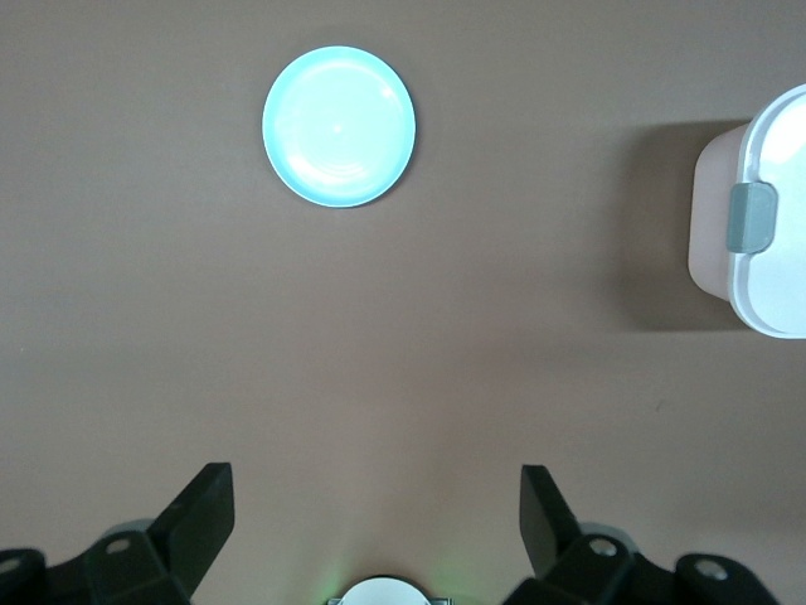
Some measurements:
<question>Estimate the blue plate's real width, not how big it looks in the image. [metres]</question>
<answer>0.185 meters</answer>
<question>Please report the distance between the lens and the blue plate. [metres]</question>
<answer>0.592 meters</answer>
